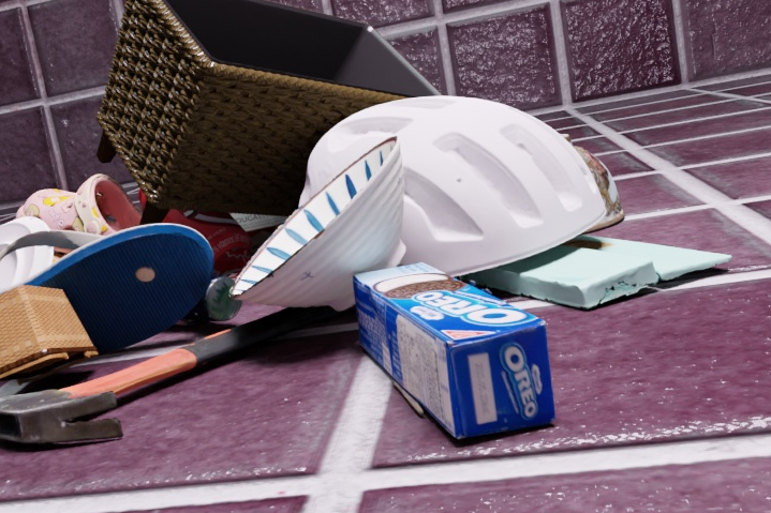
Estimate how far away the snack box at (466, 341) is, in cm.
60.6
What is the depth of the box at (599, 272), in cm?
80.1
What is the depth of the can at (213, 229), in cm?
110.6
